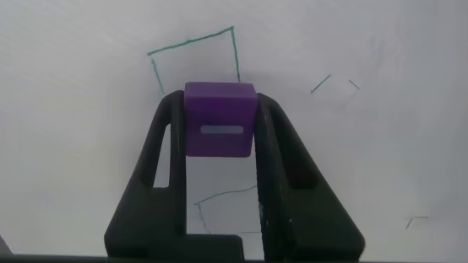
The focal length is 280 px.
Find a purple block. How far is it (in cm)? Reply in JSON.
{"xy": [220, 103], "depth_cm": 10.7}
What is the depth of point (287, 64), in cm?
14.7
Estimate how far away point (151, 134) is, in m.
0.10
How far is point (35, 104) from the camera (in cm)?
16.2
